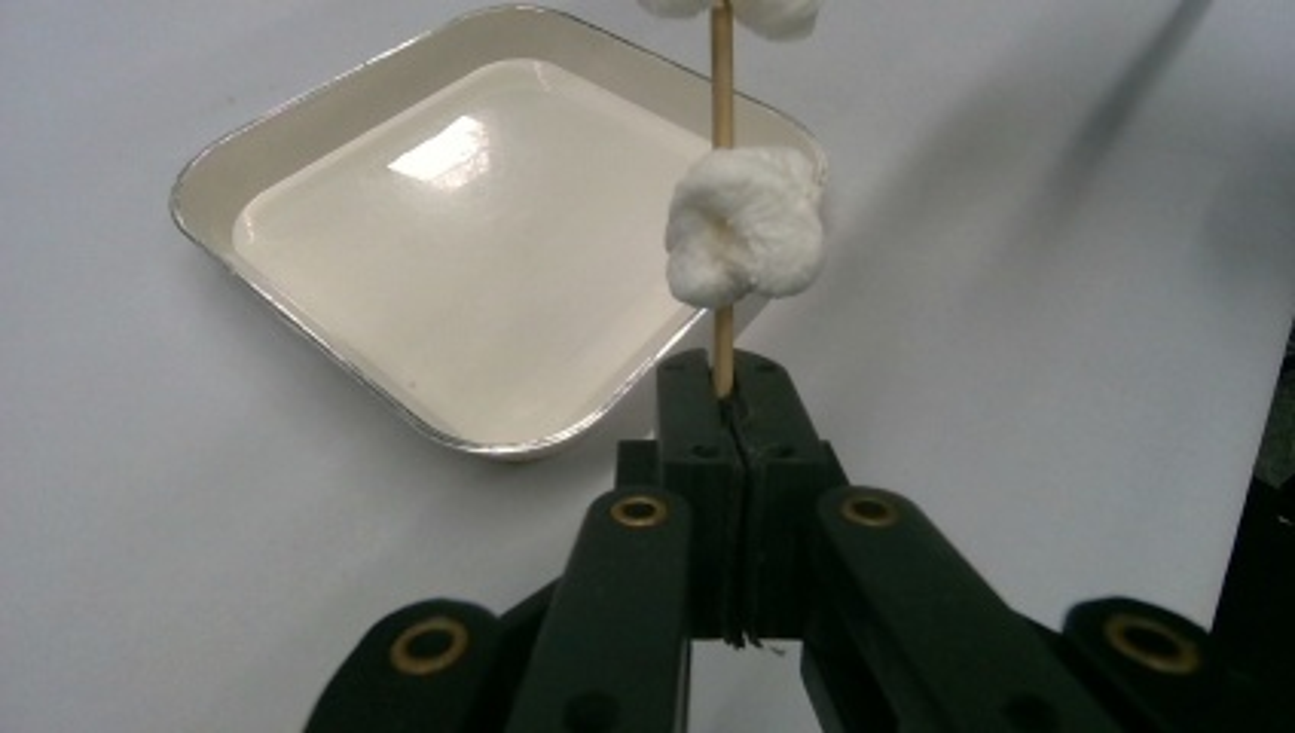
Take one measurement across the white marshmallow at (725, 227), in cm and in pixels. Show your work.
Physical size ≈ 2.1 cm
Edge pixels: (667, 227), (823, 227)
Apparent size = 823 − 667 = 156 px
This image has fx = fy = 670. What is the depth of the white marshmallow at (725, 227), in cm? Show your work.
Depth = focal length × physical size / apparent size = 670 × 2.1 / 156 = 9.0 cm
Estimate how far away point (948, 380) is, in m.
0.18
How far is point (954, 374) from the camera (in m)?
0.18
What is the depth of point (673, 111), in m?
0.23
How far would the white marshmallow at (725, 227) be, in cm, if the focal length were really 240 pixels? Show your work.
Depth = focal length × physical size / apparent size = 240 × 2.1 / 156 = 3.2 cm
